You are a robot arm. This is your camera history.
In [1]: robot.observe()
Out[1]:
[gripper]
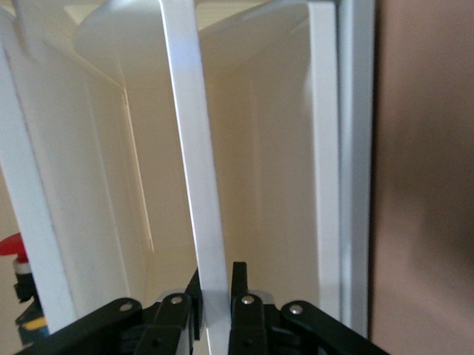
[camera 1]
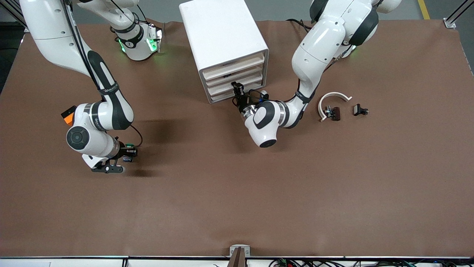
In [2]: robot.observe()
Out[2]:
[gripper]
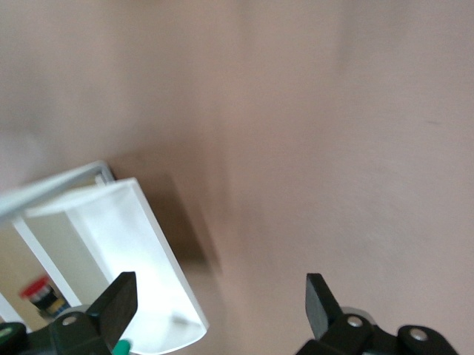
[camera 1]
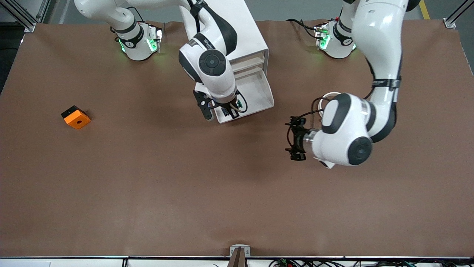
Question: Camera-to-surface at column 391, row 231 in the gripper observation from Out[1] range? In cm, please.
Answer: Approx. 13.9 cm

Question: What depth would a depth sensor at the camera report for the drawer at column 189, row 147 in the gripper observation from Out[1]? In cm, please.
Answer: Approx. 11.0 cm

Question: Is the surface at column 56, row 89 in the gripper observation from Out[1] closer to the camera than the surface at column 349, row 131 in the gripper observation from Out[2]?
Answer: Yes

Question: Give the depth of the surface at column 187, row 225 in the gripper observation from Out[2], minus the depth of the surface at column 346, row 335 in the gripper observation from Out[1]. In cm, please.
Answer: 37.1 cm

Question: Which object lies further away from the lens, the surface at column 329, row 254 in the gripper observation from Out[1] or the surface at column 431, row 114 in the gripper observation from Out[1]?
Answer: The surface at column 329, row 254 in the gripper observation from Out[1]

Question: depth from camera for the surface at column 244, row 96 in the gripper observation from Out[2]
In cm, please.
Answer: Approx. 33.0 cm

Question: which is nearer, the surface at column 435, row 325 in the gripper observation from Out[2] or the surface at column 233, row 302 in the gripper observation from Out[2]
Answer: The surface at column 435, row 325 in the gripper observation from Out[2]

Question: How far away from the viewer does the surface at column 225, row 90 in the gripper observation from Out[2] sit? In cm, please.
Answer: Approx. 33.7 cm

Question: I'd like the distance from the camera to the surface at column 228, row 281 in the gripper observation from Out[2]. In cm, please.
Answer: Approx. 48.3 cm

